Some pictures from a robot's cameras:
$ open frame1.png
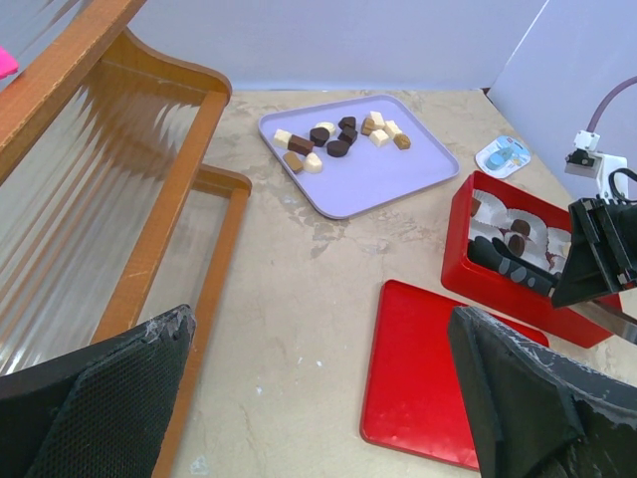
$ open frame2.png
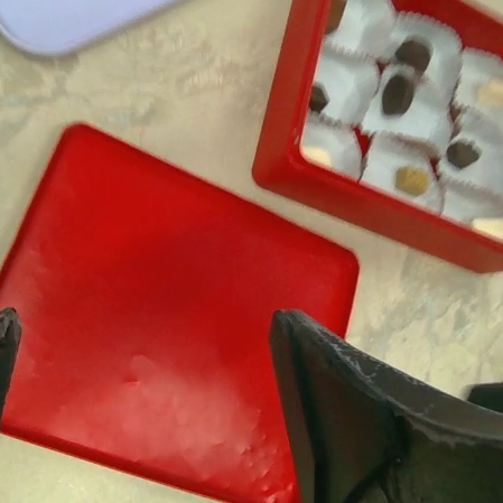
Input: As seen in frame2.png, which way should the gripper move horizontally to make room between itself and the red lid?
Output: right
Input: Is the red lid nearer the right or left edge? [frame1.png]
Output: right
